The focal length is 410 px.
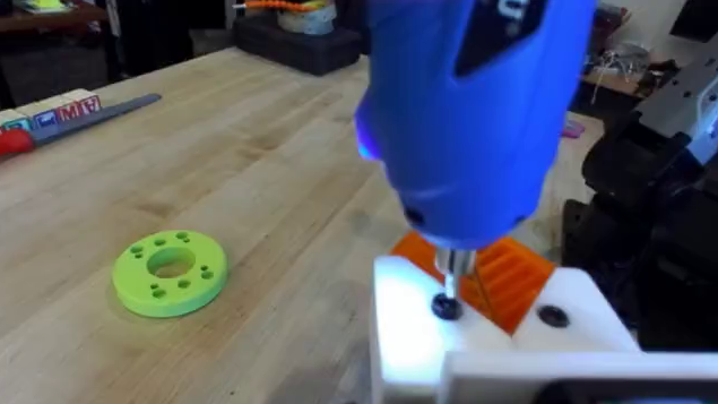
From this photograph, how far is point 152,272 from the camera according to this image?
1.148 ft

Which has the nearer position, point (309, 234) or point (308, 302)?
point (308, 302)

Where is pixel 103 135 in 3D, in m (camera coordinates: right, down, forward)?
(-0.331, -0.086, 0.531)

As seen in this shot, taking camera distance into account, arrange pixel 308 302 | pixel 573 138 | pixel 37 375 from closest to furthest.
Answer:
1. pixel 37 375
2. pixel 308 302
3. pixel 573 138

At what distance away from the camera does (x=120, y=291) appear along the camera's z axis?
318mm

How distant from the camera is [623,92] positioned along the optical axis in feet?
5.007

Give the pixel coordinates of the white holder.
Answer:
[415,326]

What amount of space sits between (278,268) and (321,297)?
52mm

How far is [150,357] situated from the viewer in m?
0.295

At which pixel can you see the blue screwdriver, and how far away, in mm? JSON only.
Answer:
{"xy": [472, 100], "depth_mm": 76}

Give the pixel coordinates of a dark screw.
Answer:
[447, 306]

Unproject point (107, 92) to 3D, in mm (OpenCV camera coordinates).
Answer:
(-387, -169, 633)

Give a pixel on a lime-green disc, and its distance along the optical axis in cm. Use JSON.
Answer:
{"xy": [170, 272], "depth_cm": 35.8}

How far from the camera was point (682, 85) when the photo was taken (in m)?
0.368

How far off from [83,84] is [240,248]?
252.8cm

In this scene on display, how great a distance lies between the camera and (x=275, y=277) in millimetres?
375

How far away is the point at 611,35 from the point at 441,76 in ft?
6.761

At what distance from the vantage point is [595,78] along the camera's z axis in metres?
1.608

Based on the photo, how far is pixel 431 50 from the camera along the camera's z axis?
7.5cm

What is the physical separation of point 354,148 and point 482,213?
1.683 ft

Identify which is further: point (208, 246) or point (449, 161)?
point (208, 246)
